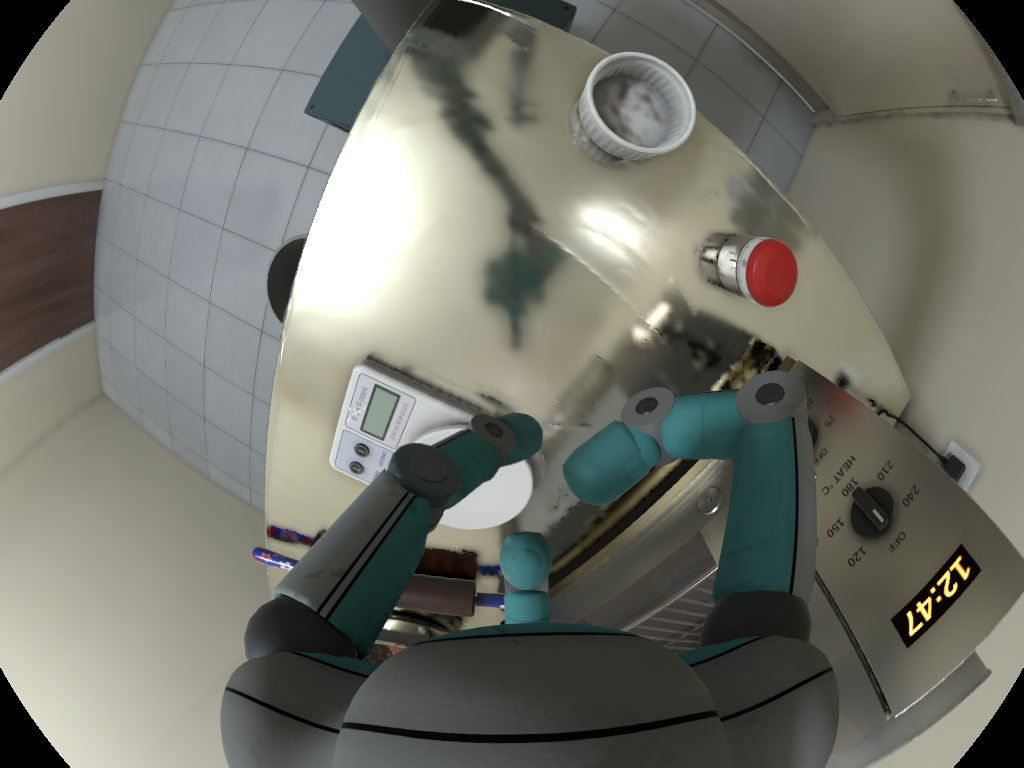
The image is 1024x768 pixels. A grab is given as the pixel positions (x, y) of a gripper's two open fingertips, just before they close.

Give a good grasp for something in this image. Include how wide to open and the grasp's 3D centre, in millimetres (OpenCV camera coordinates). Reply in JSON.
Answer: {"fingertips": [[747, 311], [762, 227]], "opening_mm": 81, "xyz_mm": [223, -105, 257]}

